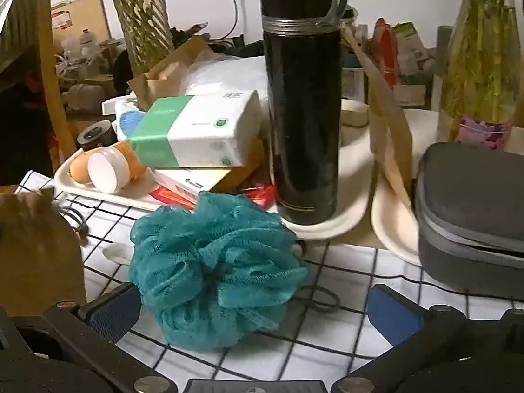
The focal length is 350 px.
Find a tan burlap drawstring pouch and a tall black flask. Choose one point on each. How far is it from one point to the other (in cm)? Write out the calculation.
Tan burlap drawstring pouch: pixel (28, 251), depth: about 22.2 cm
Tall black flask: pixel (302, 89), depth: about 26.1 cm
Gap in the image plane: about 24.4 cm
Depth gap = 26.1 - 22.2 = 3.9 cm
Total distance = sqrt(gap in the image plane^2 + depth gap^2) = sqrt(24.4^2 + 3.9^2) = 24.7 cm
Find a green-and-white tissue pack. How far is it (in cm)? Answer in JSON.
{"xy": [195, 130], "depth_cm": 34.3}
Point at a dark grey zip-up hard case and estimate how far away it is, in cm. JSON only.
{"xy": [516, 223], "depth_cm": 20.6}
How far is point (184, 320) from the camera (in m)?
0.211
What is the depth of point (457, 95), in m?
0.352
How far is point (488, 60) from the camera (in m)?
0.308
